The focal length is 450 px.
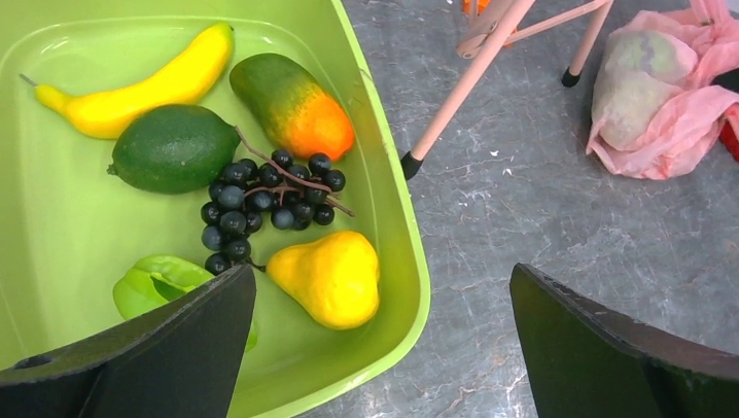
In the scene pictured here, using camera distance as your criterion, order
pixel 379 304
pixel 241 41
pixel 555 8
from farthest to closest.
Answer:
pixel 555 8 → pixel 241 41 → pixel 379 304

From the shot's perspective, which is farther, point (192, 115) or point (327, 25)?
point (327, 25)

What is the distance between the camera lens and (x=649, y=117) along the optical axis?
0.47m

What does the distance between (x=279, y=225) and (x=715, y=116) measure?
460 millimetres

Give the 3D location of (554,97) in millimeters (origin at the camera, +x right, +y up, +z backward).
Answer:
(227, 137, -539)

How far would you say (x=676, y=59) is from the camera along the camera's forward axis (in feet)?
1.54

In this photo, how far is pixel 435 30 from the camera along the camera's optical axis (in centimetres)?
51.5

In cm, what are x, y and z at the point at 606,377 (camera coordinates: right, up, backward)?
(4.5, -3.2, -8.2)

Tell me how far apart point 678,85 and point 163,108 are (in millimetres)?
505

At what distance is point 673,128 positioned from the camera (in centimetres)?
45.7

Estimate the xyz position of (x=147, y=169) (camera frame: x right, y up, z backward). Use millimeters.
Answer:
(-153, 27, -313)

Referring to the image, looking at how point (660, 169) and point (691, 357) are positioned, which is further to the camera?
point (660, 169)

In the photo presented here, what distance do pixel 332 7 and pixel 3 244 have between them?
29.5cm

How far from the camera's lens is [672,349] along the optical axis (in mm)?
75

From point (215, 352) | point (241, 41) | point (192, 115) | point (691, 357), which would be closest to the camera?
point (691, 357)

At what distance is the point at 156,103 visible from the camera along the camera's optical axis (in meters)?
0.35

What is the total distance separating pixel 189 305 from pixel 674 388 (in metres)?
0.10

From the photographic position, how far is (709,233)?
21.49 inches

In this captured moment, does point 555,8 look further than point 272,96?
Yes

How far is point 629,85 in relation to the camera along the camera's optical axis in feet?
1.57

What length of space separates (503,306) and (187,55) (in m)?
0.36

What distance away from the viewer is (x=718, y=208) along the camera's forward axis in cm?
56.8

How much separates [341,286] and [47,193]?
0.23 meters
